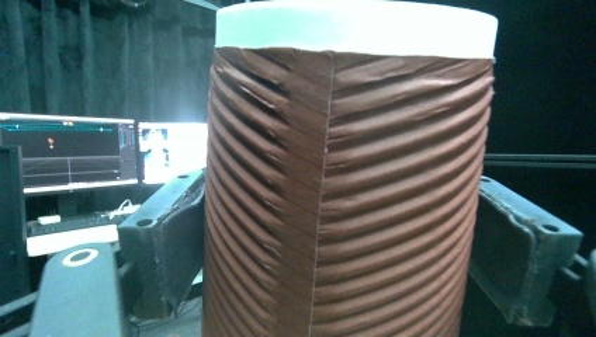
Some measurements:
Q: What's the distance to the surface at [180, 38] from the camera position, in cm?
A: 197.2 cm
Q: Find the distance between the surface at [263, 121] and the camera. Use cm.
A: 5.2 cm
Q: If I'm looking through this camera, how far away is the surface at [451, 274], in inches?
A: 2.5 in
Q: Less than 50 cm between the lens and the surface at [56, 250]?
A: No
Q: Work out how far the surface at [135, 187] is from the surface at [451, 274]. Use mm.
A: 1931 mm
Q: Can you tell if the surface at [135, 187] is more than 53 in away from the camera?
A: Yes
